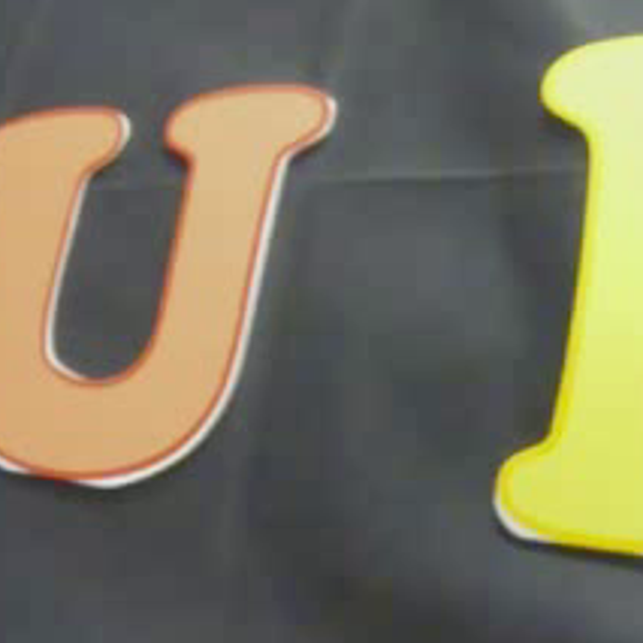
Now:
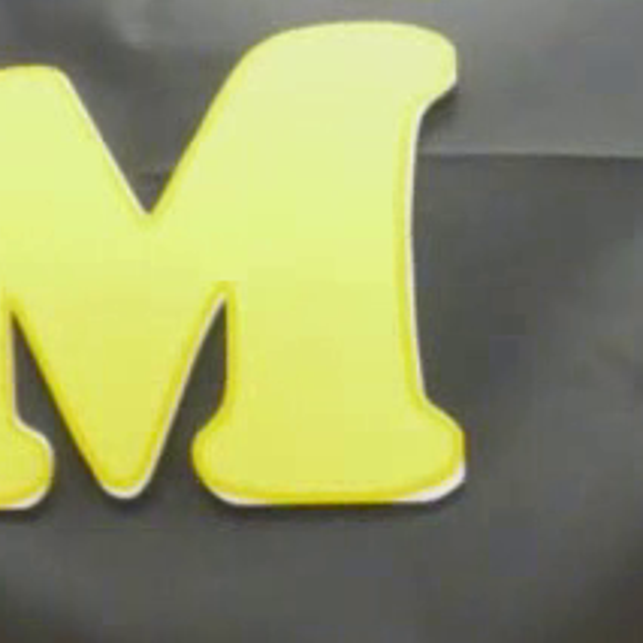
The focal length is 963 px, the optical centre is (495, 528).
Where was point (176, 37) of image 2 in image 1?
out of view
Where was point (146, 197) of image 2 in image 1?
out of view
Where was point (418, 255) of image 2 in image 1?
out of view
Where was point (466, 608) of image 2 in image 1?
out of view
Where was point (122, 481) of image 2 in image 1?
out of view
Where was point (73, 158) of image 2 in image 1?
out of view
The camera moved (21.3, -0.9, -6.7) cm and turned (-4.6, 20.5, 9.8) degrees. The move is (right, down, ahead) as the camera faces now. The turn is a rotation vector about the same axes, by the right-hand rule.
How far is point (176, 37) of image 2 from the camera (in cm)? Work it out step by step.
Same point in image 1: out of view, so can't triangulate
Depth ≈ 52.2 cm
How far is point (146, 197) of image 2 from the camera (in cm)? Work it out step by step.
Same point in image 1: out of view, so can't triangulate
Depth ≈ 53.1 cm
